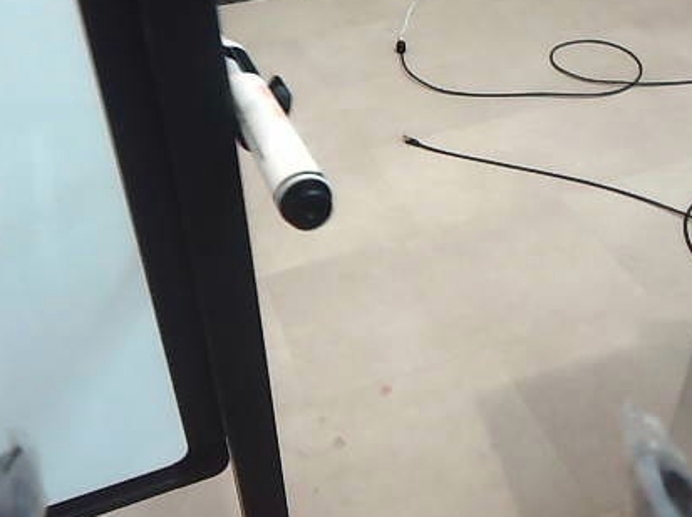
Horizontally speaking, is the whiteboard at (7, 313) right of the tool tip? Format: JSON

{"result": false}

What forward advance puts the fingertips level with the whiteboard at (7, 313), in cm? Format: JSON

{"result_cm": 12.9}

